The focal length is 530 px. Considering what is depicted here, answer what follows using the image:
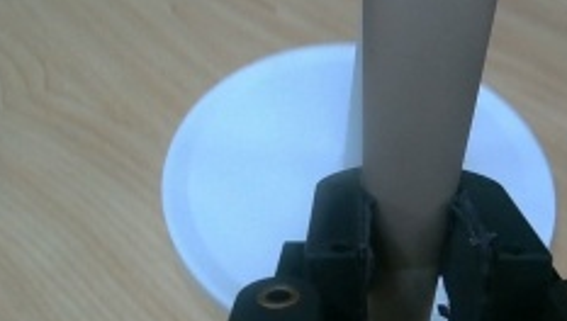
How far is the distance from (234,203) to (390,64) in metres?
0.212

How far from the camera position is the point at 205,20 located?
0.402m

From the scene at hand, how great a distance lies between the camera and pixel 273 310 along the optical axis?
2.67 inches

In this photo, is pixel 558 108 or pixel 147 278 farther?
pixel 558 108

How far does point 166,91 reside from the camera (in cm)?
35.2

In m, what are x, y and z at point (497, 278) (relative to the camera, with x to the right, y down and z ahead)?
(0.030, 0.016, 0.070)

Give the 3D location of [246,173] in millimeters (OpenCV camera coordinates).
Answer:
(-18, 7, 289)

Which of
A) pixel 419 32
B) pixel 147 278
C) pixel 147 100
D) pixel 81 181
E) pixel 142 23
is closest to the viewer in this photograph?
pixel 419 32

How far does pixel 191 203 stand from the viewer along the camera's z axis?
27.7 centimetres

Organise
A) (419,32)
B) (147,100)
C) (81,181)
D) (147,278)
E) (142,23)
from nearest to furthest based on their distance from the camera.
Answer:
(419,32) < (147,278) < (81,181) < (147,100) < (142,23)

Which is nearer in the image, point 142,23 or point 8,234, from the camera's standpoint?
point 8,234

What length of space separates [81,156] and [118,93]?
2.15 inches

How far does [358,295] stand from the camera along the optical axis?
0.075 m

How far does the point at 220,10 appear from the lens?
40.9 cm

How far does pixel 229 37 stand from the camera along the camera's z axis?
0.388m

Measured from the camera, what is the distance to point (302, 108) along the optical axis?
0.320 m

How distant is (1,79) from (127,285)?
0.185 metres

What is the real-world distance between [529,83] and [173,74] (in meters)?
0.237

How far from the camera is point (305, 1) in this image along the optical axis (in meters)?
0.415

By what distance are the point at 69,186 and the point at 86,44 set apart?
0.413ft

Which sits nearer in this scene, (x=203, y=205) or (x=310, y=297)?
(x=310, y=297)

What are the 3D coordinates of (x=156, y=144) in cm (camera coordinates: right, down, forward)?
(-7.2, -0.9, 32.1)

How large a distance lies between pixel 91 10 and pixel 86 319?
0.250 m
